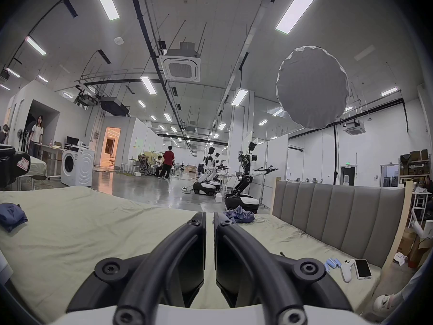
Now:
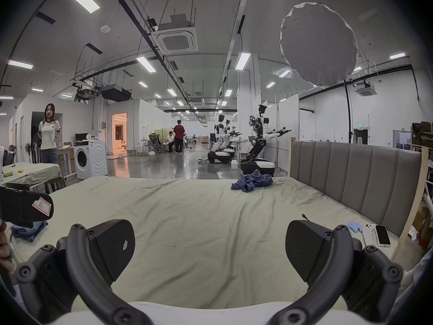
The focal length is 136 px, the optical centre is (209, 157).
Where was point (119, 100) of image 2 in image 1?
[116, 114]
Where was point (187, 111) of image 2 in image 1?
[179, 139]
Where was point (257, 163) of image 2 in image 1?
[241, 198]
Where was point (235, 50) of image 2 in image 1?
[234, 86]
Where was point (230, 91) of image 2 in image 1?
[224, 124]
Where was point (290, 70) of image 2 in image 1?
[283, 111]
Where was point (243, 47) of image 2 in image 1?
[242, 84]
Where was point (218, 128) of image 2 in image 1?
[207, 159]
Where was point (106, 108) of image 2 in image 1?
[102, 119]
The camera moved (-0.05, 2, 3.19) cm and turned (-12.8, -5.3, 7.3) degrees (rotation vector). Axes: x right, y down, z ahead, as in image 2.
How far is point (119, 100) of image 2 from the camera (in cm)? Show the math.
Match in image 1: (116, 114)
Lens distortion: too large to triangulate
Estimated depth ≈ 642.5 cm
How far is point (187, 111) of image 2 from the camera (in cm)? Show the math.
Match in image 1: (179, 139)
Lens distortion: small
With the camera's turn undone = (179, 139) rotated by (12.8, 5.3, -7.3) degrees = (187, 111)
Disparity in x = 187 − 187 = 0 px, too small to triangulate
Estimated depth ≈ 806.6 cm
